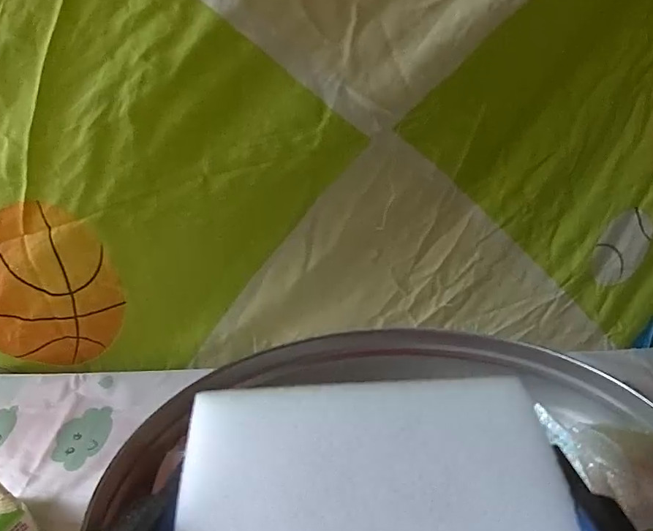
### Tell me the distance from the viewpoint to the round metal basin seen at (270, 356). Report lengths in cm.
24.0 centimeters

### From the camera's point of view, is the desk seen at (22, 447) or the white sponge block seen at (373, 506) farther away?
The desk

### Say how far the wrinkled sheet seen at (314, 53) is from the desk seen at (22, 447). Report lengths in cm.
32.6 centimeters

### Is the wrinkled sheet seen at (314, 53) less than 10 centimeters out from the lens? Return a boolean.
False

